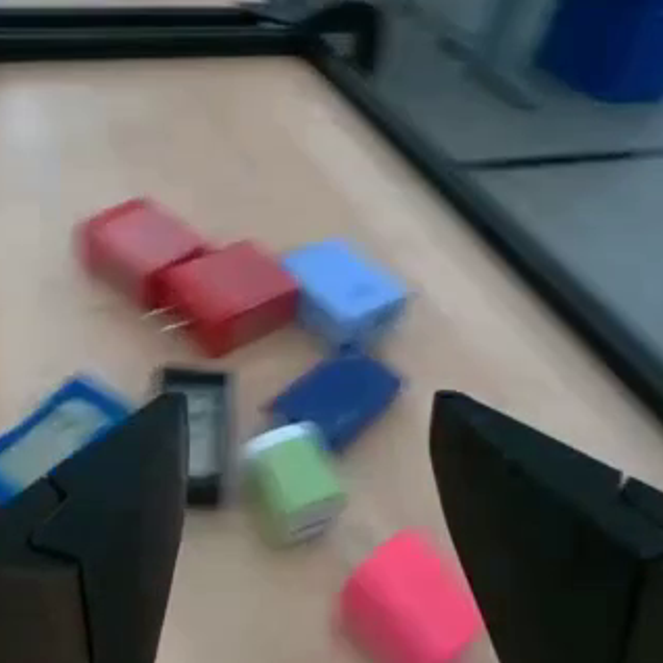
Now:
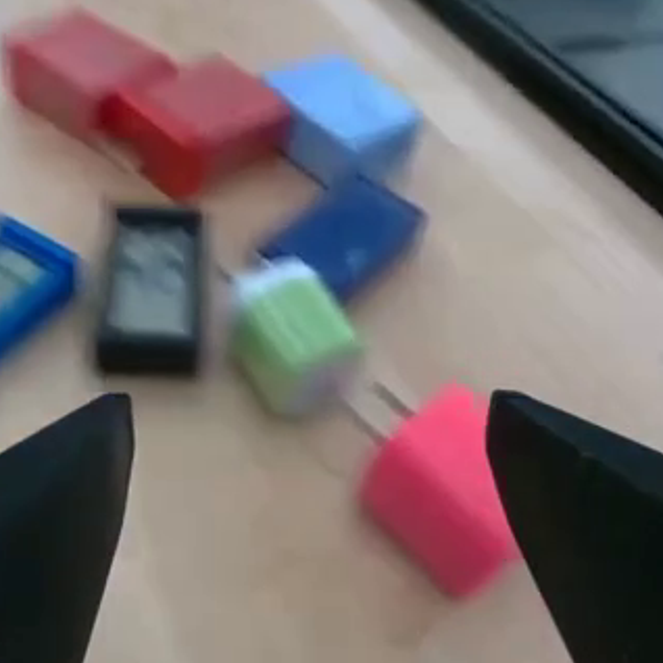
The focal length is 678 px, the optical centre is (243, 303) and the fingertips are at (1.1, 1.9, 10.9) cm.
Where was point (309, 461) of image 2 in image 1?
[301, 581]
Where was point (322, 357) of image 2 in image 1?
[313, 502]
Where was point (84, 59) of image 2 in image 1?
[143, 245]
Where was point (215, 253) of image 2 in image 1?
[237, 404]
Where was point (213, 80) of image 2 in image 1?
[242, 263]
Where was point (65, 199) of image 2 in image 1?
[124, 357]
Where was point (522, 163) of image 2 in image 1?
[494, 329]
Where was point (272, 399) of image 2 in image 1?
[274, 533]
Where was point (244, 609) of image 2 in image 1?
out of view
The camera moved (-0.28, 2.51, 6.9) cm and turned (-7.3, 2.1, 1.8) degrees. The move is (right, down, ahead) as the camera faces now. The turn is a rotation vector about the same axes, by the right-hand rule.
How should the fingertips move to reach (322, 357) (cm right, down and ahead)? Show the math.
In image 1: (313, 502)
Lens distortion: small
Without the rotation = (313, 502) rotated by (7.3, -2.1, -1.8) degrees = (291, 409)
Disparity in y = 409 - 357 = 52 px
Pixels from centre = 409 - 303 = 106 px
Depth = (focal length * move down - pixels from centre * move ahead) / disparity = (678 * 2.51 - 106 * 6.9) / 52 = (1701.78 - 731.4) / 52 = 970.38 / 52 = 18.7 cm
Right of the camera = (x - centre x) * depth / focal length = (322 - 243) * 18.7 / 678 = 2.2 cm
Down from the camera = (y - centre y) * depth / focal length = (357 - 303) * 18.7 / 678 = 1.5 cm
Offset = (right, down, depth) - fingertips = (2.2, 1.5, 18.7) - (1.1, 1.9, 10.9) = (1.1, -0.4, 7.8) cm
Would the fingertips close on that exact spot? no
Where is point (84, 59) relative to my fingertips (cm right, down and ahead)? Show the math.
In image 1: (143, 245)
Lens distortion: small
Without the rotation = (143, 245) rotated by (7.3, -2.1, -1.8) degrees = (112, 160)
Disparity in y = 160 - 59 = 101 px
Pixels from centre = 160 - 303 = -143 px
Depth = (focal length * move down - pixels from centre * move ahead) / disparity = (678 * 2.51 - (-143) * 6.9) / 101 = (1701.78 - (-986.7)) / 101 = 2688.48 / 101 = 26.6 cm
Right of the camera = (x - centre x) * depth / focal length = (84 - 243) * 26.6 / 678 = -6.2 cm
Down from the camera = (y - centre y) * depth / focal length = (59 - 303) * 26.6 / 678 = -9.6 cm
Offset = (right, down, depth) - fingertips = (-6.2, -9.6, 26.6) - (1.1, 1.9, 10.9) = (-7.3, -11.5, 15.7) cm
Would the fingertips close on that exact spot? no
